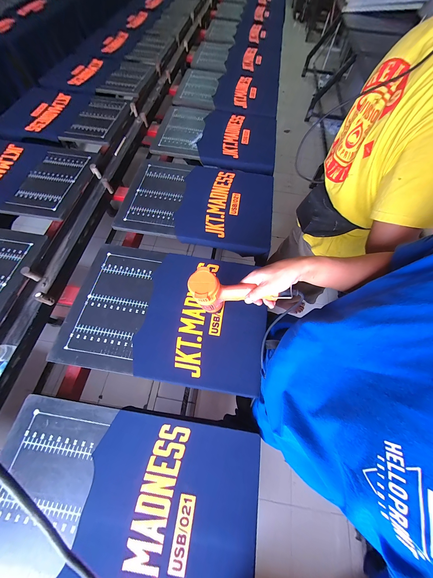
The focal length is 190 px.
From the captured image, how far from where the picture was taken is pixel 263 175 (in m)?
0.898

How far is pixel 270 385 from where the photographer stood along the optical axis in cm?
38.3

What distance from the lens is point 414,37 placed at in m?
0.420

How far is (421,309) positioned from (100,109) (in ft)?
5.407

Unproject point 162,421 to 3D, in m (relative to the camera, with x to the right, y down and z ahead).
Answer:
(-0.137, 0.332, 0.483)

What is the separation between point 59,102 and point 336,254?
67.11 inches

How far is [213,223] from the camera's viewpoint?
76.3cm

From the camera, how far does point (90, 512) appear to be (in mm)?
415

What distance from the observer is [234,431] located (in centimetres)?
47.6

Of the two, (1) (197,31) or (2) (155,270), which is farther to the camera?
(1) (197,31)

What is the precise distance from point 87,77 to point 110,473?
83.20 inches

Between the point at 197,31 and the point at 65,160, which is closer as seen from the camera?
the point at 65,160

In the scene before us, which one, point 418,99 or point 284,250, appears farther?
point 284,250

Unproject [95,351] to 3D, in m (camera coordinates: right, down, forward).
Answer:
(-0.344, 0.176, 0.546)

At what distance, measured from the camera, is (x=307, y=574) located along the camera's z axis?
39.86 inches

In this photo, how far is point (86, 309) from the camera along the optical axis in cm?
59.4

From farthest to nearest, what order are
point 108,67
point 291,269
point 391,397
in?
1. point 108,67
2. point 291,269
3. point 391,397

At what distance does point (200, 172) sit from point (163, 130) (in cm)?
42.5

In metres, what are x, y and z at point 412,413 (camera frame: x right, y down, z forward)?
(0.178, 0.113, 0.175)

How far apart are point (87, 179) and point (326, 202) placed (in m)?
0.968

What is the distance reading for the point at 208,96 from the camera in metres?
1.212

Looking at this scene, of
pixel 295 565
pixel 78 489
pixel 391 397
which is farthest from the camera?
pixel 295 565

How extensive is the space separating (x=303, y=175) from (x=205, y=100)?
153.9cm
